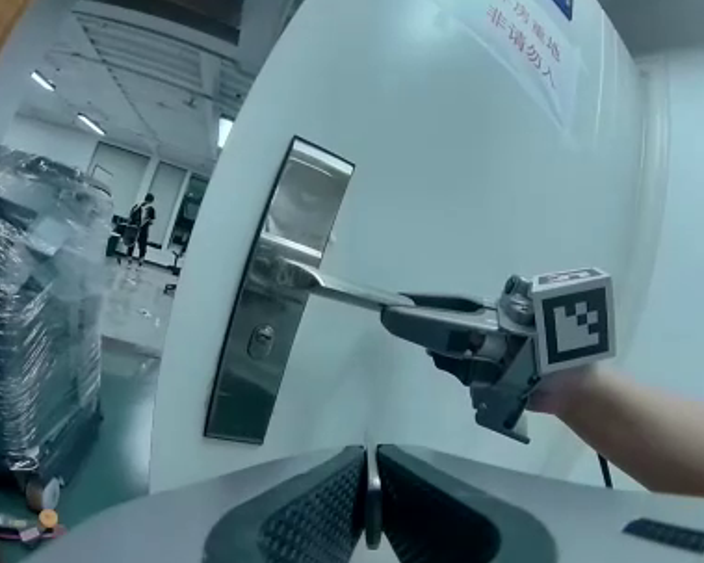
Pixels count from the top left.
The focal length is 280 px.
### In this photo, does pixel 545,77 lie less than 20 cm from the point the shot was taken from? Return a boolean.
false

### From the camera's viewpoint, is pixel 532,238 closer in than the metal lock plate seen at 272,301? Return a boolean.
false

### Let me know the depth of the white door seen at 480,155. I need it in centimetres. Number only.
35.8

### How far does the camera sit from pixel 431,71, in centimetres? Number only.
31.7

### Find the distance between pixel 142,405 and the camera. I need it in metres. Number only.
1.540

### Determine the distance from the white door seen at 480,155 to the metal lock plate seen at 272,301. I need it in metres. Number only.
0.335

